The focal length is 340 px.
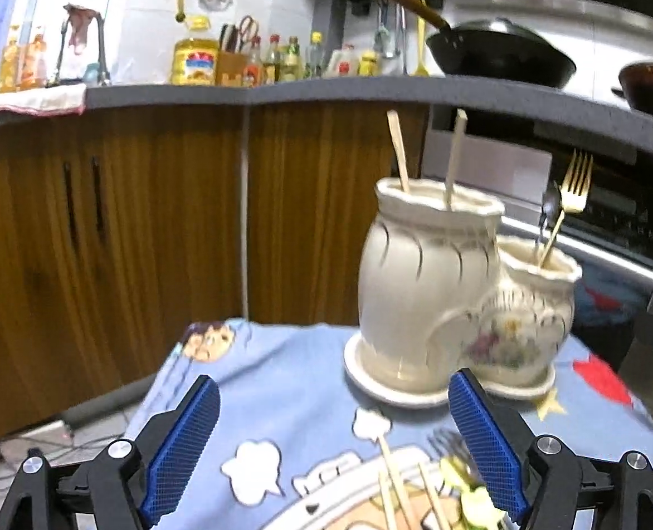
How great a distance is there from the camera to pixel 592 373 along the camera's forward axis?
0.265 m

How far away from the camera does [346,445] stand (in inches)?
7.90

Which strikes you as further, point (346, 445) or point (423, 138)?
point (423, 138)

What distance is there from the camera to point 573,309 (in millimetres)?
206

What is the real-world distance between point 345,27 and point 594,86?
945 millimetres

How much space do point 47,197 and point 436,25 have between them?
31.71 inches

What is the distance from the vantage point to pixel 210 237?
81.8 cm

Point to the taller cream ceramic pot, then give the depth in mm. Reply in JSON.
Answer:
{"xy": [419, 275], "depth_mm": 187}

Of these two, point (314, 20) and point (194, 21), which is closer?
point (194, 21)

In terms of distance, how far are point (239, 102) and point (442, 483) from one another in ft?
2.627

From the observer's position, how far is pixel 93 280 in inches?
23.97

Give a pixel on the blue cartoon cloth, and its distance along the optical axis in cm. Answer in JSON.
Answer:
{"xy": [280, 421], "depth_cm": 21.1}

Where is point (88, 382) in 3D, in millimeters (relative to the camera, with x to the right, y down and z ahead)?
(-573, 268, 640)

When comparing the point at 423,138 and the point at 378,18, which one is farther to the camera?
the point at 378,18

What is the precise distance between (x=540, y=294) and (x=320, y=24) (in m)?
1.348

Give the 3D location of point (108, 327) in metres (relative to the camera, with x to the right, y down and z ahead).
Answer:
(-0.498, 0.134, 0.661)

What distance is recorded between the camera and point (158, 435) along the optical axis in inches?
2.92

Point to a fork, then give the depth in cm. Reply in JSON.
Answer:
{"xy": [453, 449], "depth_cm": 19.7}

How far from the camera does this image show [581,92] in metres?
0.670

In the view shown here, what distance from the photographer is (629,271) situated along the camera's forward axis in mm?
286
